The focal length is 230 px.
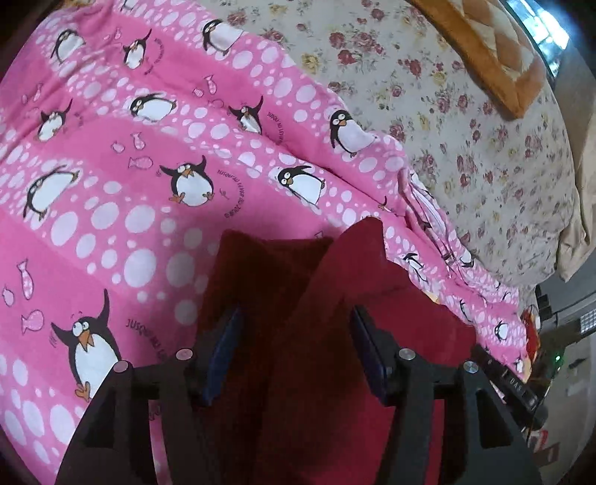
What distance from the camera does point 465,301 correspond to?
35.7cm

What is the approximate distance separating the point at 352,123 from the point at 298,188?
0.298ft

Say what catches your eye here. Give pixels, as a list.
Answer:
- dark red fleece garment (335, 373)

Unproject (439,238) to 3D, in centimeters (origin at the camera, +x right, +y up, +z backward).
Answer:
(21.4, 1.8, -29.9)

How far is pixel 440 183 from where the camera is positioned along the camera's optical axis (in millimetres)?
276

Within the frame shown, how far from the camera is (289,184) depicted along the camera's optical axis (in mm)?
232

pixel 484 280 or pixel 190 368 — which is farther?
pixel 484 280

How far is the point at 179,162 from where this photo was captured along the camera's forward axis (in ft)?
0.524

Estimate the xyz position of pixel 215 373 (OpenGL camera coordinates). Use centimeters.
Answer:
(-3.0, -4.5, -7.1)

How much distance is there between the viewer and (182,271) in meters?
0.122

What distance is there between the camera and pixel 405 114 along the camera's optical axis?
0.782ft

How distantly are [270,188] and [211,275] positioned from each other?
106 mm

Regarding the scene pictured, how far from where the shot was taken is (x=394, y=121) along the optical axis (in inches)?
9.44

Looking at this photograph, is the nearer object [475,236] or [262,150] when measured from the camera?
[262,150]

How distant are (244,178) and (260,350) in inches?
5.60

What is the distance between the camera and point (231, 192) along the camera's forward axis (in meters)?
0.173

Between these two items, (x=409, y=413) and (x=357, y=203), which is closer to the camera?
(x=409, y=413)

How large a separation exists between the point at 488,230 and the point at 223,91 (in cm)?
49.1
